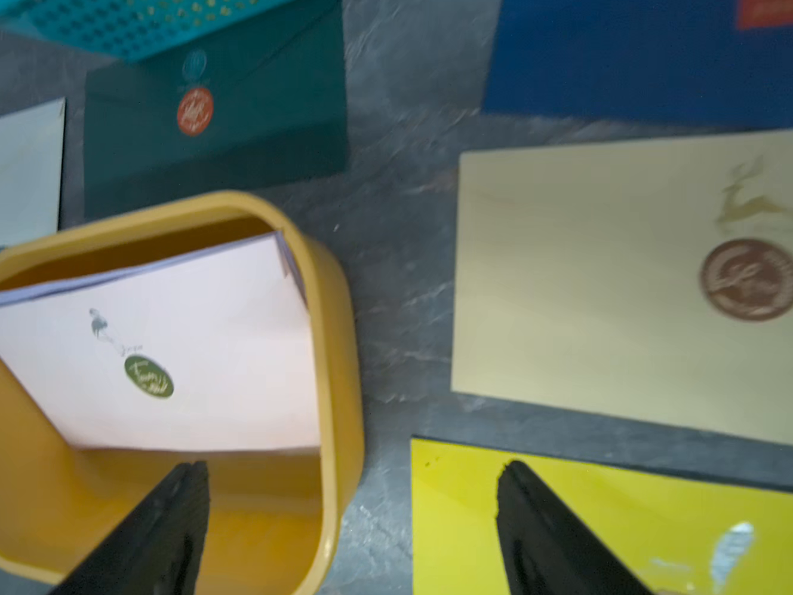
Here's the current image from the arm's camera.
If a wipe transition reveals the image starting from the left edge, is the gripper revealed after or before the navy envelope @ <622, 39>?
before
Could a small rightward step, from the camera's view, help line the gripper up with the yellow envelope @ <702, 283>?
yes
